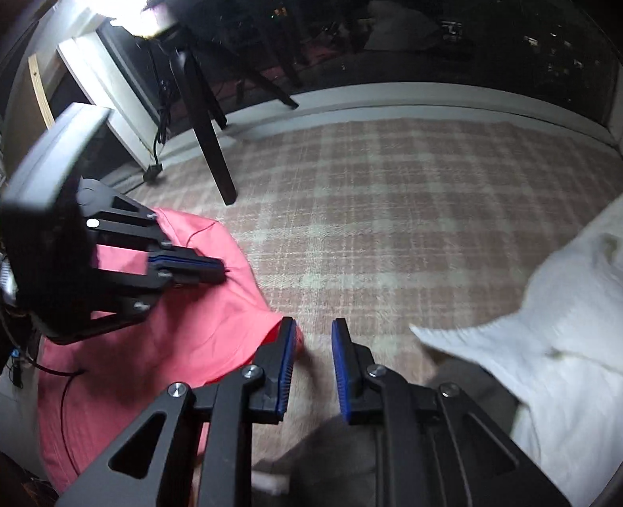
Looking at this photo, is pixel (426,185) or pixel (388,91) farther from where the picture was taken?
Answer:
pixel (388,91)
Pixel (443,125) is further than pixel (155,248) by how much?
Answer:
82 millimeters
i need the depth for pixel (209,402)
Answer:
63 millimeters
If you measured straight from pixel (155,248) to pixel (512,233) with a ruler, what would you get?
Answer:
262 millimeters
